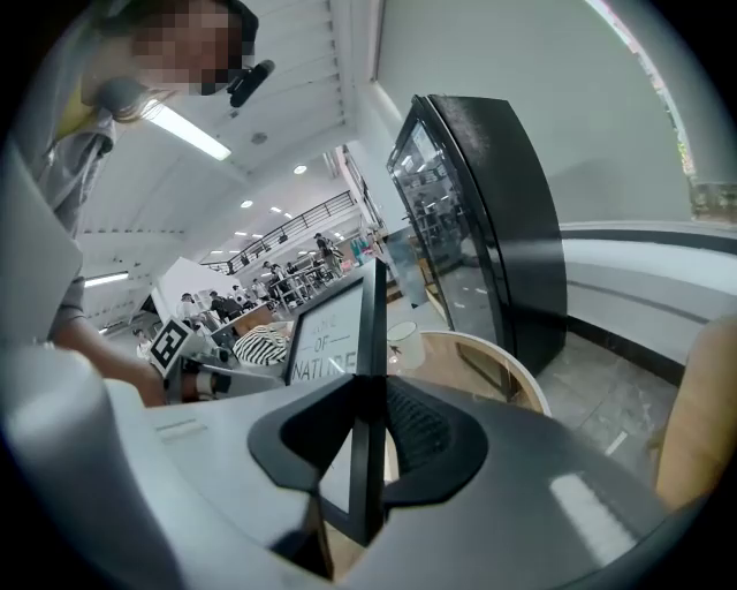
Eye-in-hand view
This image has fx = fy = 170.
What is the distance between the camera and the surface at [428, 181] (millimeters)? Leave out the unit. 464
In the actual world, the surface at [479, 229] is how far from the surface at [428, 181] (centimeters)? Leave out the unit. 22.1
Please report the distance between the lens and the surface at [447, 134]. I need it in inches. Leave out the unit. 12.4
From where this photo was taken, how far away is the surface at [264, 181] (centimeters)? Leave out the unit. 239.8
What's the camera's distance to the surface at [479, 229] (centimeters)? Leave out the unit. 37.8
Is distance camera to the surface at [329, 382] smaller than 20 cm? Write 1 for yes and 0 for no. 1
